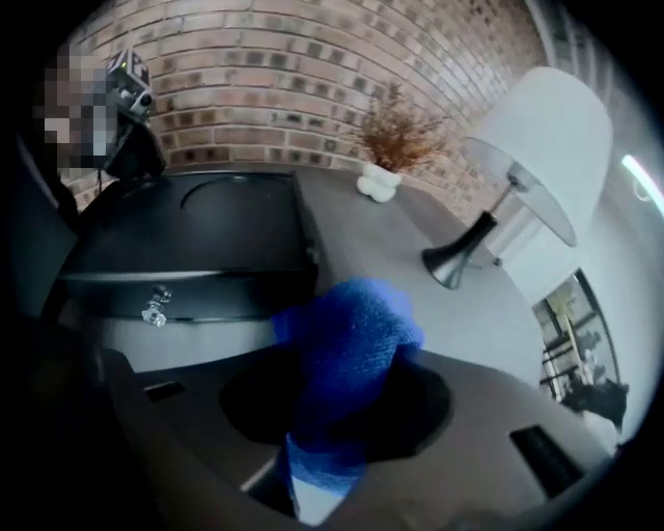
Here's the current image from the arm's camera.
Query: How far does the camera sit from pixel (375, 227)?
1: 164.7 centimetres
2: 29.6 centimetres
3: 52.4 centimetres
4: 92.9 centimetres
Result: 2
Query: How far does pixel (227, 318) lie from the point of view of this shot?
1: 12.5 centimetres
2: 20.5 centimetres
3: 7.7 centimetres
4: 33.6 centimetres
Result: 1
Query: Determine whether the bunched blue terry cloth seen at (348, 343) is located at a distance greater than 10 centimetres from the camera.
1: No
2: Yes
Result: 1
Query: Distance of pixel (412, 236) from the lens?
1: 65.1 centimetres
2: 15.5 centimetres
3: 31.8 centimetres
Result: 3
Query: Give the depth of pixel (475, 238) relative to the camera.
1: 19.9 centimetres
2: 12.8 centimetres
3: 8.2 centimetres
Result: 1
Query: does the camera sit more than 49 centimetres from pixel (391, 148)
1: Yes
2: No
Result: 2
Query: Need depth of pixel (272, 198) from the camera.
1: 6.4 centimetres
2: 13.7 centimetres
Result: 2
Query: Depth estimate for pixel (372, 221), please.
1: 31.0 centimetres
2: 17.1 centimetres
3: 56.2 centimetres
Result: 1
